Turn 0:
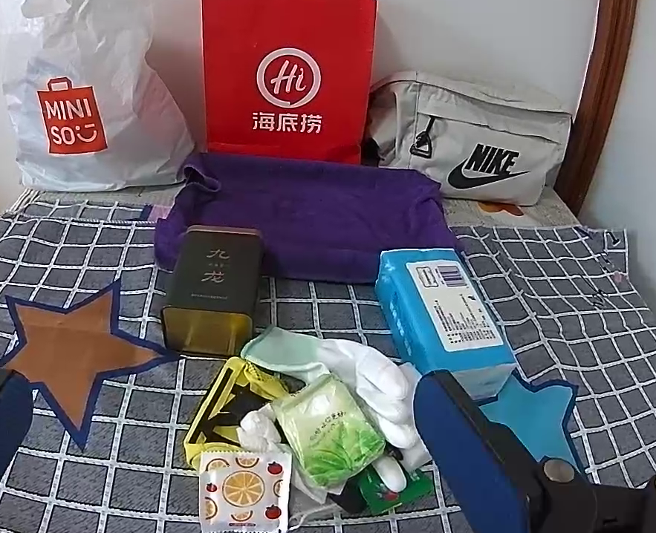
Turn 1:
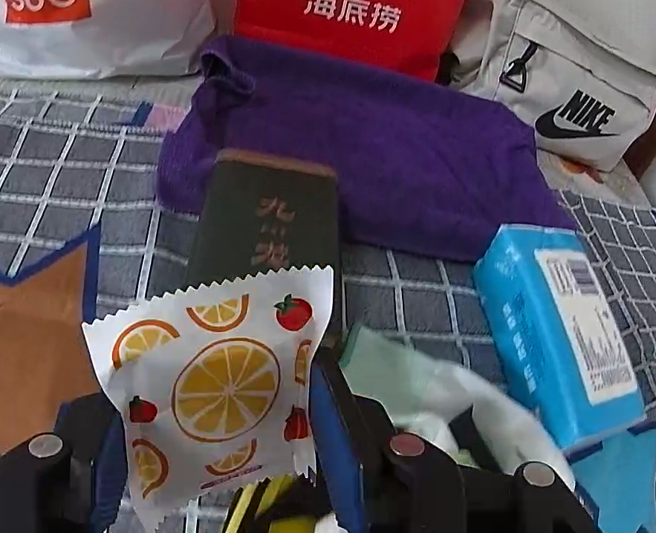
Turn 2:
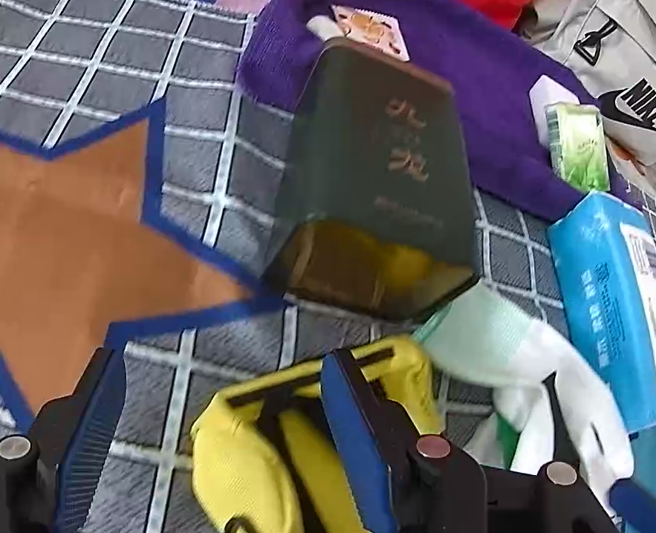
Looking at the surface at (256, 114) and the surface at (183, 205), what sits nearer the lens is the surface at (183, 205).
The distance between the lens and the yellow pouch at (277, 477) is 14 centimeters.
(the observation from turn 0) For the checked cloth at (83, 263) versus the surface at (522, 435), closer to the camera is the surface at (522, 435).
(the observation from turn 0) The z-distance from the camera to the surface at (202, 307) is 36 centimeters.
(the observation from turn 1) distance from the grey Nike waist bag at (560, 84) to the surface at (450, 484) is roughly 52 centimeters
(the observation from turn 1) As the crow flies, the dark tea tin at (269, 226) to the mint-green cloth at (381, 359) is 10 centimeters.
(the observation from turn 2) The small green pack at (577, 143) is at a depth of 33 centimeters.
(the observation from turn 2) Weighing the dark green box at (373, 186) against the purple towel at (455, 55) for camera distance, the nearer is the dark green box.
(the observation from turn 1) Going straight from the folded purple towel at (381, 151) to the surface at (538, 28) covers 25 centimeters.
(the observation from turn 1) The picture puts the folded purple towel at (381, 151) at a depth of 40 centimeters.
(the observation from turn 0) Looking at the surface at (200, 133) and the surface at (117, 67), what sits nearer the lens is the surface at (117, 67).
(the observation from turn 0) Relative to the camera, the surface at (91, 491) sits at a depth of 28 centimeters.
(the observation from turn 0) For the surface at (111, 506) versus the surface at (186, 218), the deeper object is the surface at (186, 218).
